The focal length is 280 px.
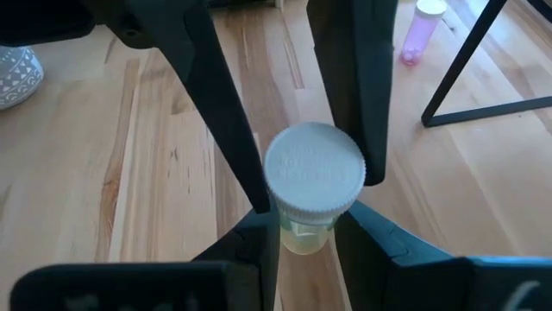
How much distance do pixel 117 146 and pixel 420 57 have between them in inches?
12.96

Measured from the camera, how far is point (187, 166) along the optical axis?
10.18 inches

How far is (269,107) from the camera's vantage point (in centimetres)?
28.9

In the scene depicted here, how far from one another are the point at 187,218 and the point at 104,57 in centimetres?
24.9

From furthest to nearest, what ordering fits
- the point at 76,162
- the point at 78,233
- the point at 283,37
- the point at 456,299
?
the point at 283,37 > the point at 76,162 > the point at 78,233 > the point at 456,299

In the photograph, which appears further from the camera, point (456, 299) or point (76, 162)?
point (76, 162)

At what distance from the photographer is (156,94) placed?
0.31m

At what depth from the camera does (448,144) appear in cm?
25.5

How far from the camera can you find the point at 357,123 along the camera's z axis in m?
0.08

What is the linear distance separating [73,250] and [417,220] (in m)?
0.28

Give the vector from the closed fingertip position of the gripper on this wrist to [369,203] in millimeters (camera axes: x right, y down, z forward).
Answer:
(61, 20, 122)

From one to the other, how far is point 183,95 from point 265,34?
0.13 m

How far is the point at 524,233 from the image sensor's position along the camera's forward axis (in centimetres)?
21.1

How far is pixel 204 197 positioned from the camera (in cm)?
24.2

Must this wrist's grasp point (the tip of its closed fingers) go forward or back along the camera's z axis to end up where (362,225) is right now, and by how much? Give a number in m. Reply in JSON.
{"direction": "back", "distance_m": 0.033}

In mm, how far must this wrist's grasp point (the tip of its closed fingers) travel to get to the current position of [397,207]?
147

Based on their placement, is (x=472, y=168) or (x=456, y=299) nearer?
(x=456, y=299)

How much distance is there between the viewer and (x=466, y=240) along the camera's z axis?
0.21m

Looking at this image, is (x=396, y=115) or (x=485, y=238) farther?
(x=396, y=115)

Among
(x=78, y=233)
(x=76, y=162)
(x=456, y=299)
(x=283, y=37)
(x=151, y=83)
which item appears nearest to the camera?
(x=456, y=299)

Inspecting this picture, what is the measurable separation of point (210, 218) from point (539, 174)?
279 mm

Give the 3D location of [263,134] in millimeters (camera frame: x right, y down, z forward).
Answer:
(-18, -21, 272)

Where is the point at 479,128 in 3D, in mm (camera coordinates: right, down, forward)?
(185, -26, 262)

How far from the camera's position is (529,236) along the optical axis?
210mm

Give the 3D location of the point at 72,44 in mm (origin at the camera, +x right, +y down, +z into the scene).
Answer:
(-272, -145, 359)

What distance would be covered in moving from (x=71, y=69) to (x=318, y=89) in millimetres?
298

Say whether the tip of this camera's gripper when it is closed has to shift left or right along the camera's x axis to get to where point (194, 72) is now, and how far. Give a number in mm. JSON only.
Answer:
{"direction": "left", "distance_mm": 34}
